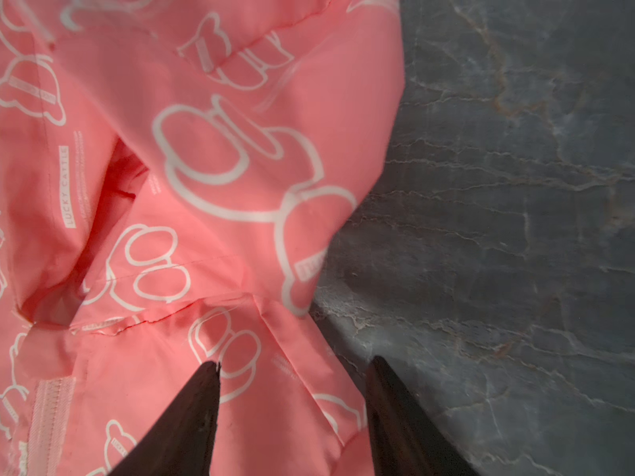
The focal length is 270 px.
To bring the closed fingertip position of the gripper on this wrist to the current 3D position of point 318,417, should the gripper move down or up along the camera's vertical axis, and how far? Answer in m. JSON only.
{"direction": "down", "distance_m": 0.032}

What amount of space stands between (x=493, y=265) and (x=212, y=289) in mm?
147

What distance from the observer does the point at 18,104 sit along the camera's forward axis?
0.413 ft

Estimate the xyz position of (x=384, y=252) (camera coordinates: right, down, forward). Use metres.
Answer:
(0.036, 0.007, 0.154)

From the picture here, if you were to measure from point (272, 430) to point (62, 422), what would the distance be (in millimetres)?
138

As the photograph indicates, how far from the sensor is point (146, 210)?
0.126m

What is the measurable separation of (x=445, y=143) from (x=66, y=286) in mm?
239

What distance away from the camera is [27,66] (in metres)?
0.125

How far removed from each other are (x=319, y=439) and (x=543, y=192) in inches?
6.38

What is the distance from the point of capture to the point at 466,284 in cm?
15.0

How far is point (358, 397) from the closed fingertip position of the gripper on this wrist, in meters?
0.057

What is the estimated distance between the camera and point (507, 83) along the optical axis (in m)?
0.159

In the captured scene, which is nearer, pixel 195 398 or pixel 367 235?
pixel 195 398

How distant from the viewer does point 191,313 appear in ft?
0.452

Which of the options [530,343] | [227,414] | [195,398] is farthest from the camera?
[530,343]

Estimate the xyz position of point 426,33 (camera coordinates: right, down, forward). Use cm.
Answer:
(6.4, -11.5, 16.6)

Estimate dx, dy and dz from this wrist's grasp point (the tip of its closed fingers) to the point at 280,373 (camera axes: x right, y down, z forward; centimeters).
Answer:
(-1.0, 1.6, 4.0)

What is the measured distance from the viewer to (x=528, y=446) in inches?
5.54

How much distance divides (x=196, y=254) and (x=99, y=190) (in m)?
0.080

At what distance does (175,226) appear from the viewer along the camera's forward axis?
12.6cm

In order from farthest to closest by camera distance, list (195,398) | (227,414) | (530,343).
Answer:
(530,343) > (227,414) > (195,398)

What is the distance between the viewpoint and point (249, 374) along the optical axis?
131 millimetres

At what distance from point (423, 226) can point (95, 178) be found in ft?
0.623

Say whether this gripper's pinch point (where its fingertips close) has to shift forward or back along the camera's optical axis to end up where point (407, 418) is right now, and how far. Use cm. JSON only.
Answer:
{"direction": "back", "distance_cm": 2.4}

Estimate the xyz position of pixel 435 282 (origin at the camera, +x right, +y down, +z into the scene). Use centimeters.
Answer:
(6.2, 2.2, 15.1)

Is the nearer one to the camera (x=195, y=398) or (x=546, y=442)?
(x=195, y=398)
